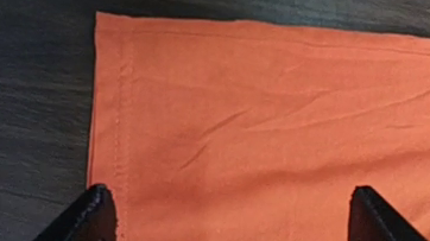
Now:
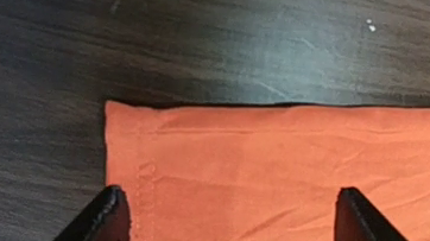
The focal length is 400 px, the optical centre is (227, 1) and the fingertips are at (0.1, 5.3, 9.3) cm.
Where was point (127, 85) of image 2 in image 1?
[114, 5]
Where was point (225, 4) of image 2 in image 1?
out of view
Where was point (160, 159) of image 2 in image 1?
[136, 60]
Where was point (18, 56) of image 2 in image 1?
out of view
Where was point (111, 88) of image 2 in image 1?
[101, 6]
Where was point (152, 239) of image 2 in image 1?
[128, 132]
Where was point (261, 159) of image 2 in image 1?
[217, 64]
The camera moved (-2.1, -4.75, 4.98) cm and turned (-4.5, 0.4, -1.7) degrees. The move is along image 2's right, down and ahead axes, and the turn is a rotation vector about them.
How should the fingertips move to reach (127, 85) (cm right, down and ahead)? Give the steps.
In image 1: (114, 5)
Lens distortion: small
Without the rotation = (114, 5) rotated by (4.5, -0.4, 1.7) degrees = (111, -30)
Parallax in y = -30 − 85 = -115 px
Pixels from centre = -30 − 1 = -31 px
Depth = (focal length × move down − pixels from centre × move ahead) ÷ parallax = (400 × (-4.75) − (-31) × 4.98) ÷ (-115) = (-1900 − (-154.38)) ÷ (-115) = -1745.62 ÷ (-115) = 15.2 cm
Right of the camera = (x − centre x) × depth ÷ focal length = (127 − 227) × 15.2 ÷ 400 = -3.8 cm
Down from the camera = (y − centre y) × depth ÷ focal length = (85 − 1) × 15.2 ÷ 400 = 3.2 cm
Offset = (right, down, depth) − fingertips = (-3.8, 3.2, 15.2) − (0.1, 5.3, 9.3) = (-3.9, -2.1, 5.9) cm
Between the fingers? no
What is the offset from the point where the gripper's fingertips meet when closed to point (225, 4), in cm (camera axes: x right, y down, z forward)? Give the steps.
In image 1: out of view, so can't triangulate
Depth ≈ 15.7 cm
Right of the camera = (x − centre x) × depth ÷ focal length = (225 − 227) × 15.7 ÷ 400 = -0.1 cm
Down from the camera = (y − centre y) × depth ÷ focal length = (4 − 1) × 15.7 ÷ 400 = 0.1 cm
Offset = (right, down, depth) − fingertips = (-0.1, 0.1, 15.7) − (0.1, 5.3, 9.3) = (-0.2, -5.2, 6.4) cm
Between the fingers? no
